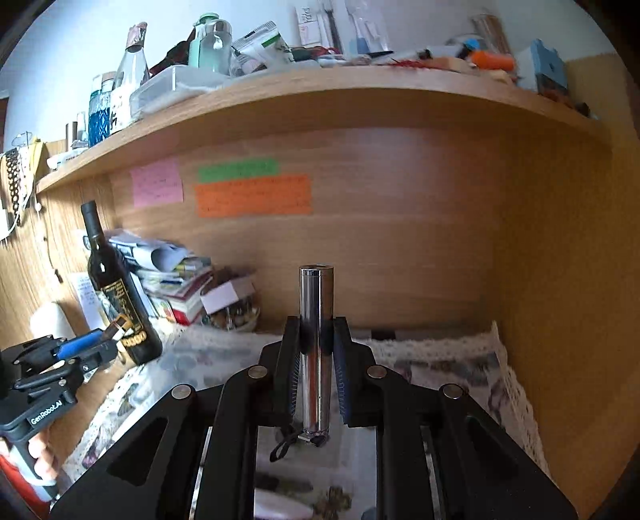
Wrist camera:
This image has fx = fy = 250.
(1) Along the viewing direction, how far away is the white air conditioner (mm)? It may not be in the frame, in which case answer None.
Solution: None
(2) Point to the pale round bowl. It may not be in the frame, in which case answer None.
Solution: None
